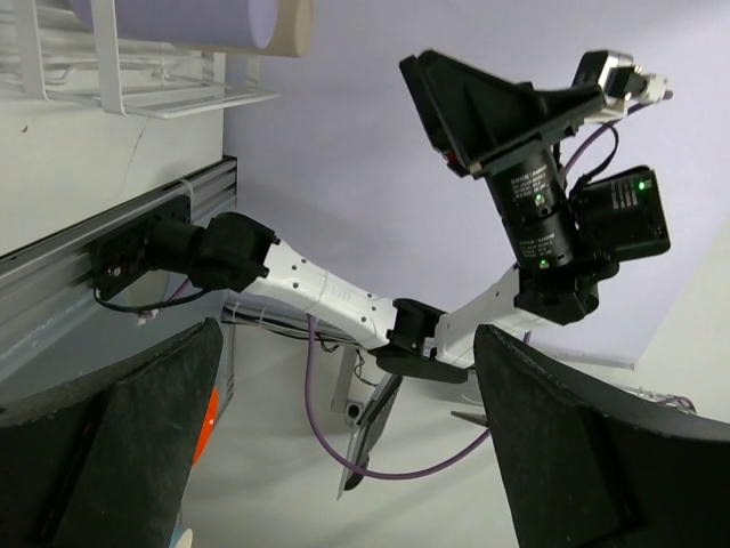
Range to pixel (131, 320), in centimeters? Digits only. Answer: 55.1
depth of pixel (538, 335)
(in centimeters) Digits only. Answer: 91.8
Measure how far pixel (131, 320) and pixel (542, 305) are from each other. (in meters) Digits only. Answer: 0.477
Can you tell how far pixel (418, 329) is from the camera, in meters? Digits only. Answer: 0.589
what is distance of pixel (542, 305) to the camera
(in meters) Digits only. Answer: 0.431
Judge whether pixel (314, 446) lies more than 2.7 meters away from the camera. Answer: No.
